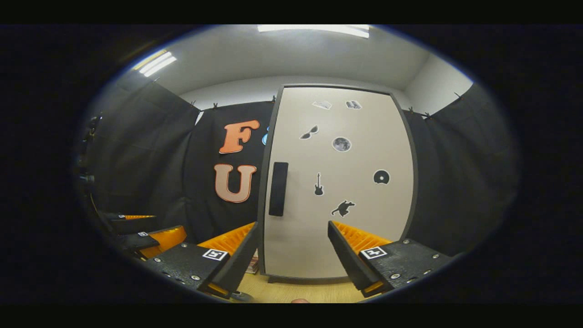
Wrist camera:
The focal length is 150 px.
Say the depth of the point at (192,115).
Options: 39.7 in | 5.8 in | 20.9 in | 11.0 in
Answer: 39.7 in
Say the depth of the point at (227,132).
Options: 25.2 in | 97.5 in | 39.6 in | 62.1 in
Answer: 39.6 in
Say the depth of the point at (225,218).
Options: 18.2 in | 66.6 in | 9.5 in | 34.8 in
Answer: 34.8 in
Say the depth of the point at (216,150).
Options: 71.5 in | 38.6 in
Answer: 38.6 in
